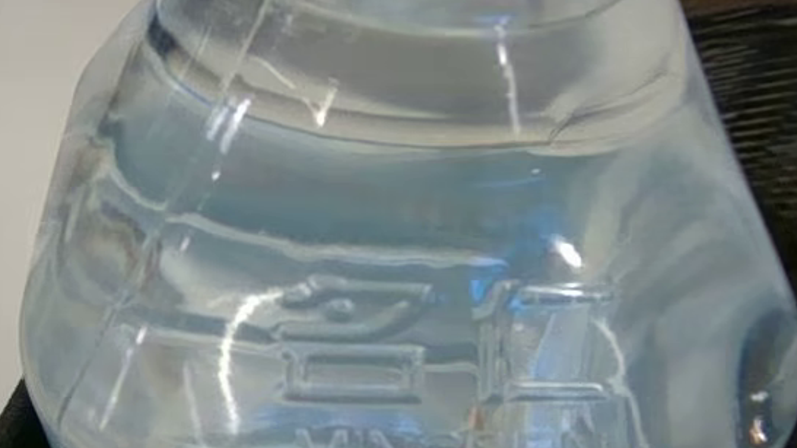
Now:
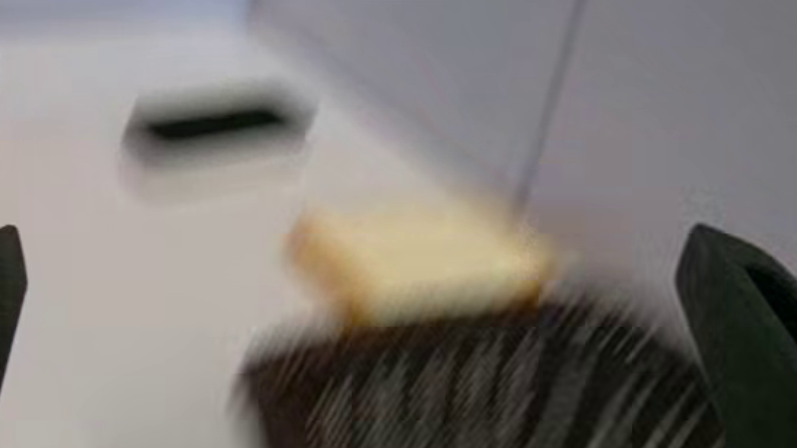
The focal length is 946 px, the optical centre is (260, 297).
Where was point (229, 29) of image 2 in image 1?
out of view
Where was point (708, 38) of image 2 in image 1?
out of view
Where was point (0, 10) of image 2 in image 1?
out of view
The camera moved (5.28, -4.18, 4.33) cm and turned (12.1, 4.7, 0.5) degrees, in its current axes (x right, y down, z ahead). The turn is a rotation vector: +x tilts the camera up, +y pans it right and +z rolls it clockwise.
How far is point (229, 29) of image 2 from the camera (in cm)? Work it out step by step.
Match in image 1: out of view, so can't triangulate
Depth by eye ≈ 91.2 cm
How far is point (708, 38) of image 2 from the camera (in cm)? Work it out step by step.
Match in image 1: out of view, so can't triangulate
Depth by eye ≈ 47.7 cm
